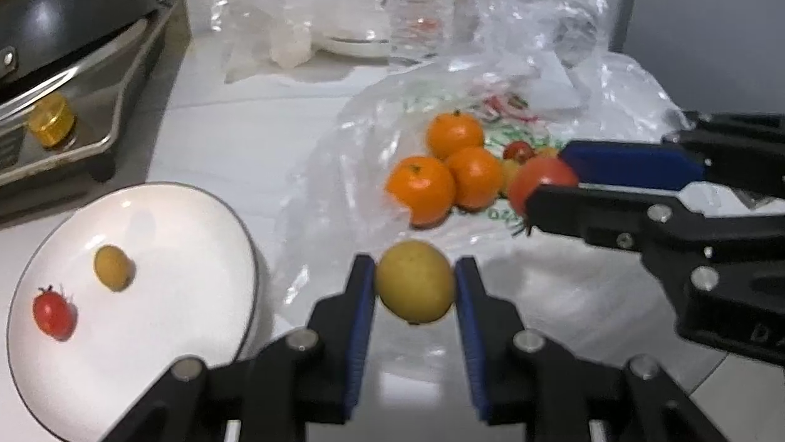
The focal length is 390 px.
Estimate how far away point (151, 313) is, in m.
0.170
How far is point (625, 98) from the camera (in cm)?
31.2
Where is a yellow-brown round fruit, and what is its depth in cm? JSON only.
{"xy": [416, 281], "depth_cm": 10.6}
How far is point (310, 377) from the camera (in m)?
0.070
